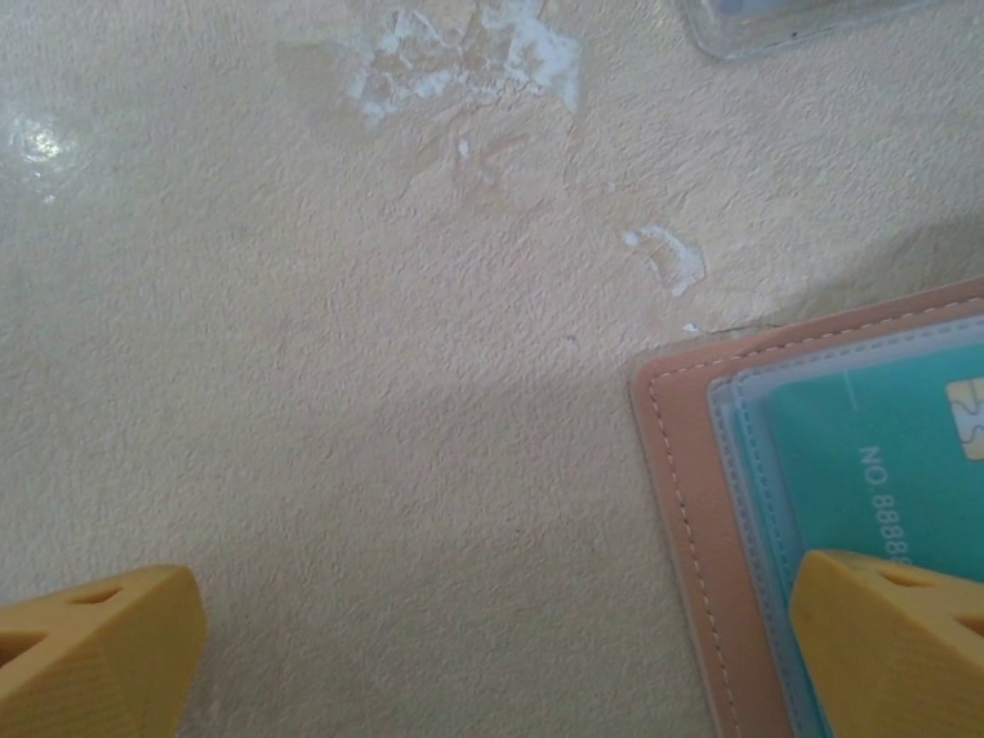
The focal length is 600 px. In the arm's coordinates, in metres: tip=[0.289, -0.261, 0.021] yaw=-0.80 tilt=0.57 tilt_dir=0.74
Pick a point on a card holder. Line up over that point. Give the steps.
Card holder: pixel (712, 403)
Going straight down, the gripper lands at: (490, 574)
Offset right in the picture ≈ 0.038 m
Offset up in the picture ≈ 0.029 m
Picture right, in the arm's axes = (cos(yaw), sin(yaw)) = (cos(-0.80), sin(-0.80)) = (0.697, -0.717)
Picture up, in the arm's axes = (-sin(yaw), cos(yaw)) = (0.717, 0.697)
Move = offset right * picture right + offset up * picture up = 0.038 * (0.697, -0.717) + 0.029 * (0.717, 0.697) = (0.047, -0.007) m
Goal = tip + move = (0.289, -0.261) + (0.047, -0.007) = (0.336, -0.268) m
Length of the move = sqrt(0.047^2 + (-0.007)^2) = 0.048 m
Lined up to begin with (within 0.02 m)? 0.048 >= 0.02, so no
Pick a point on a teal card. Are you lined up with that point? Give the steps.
Teal card: pixel (880, 445)
Going straight down, the gripper lands at: (490, 574)
Offset right in the picture ≈ 0.059 m
Offset up in the picture ≈ 0.022 m
Picture right, in the arm's axes = (cos(yaw), sin(yaw)) = (cos(-0.80), sin(-0.80)) = (0.697, -0.717)
Picture up, in the arm's axes = (-sin(yaw), cos(yaw)) = (0.717, 0.697)
Move = offset right * picture right + offset up * picture up = 0.059 * (0.697, -0.717) + 0.022 * (0.717, 0.697) = (0.057, -0.027) m
Goal = tip + move = (0.289, -0.261) + (0.057, -0.027) = (0.346, -0.288) m
Length of the move = sqrt(0.057^2 + (-0.027)^2) = 0.063 m
Lined up (within 0.02 m)? 0.063 >= 0.02, so no
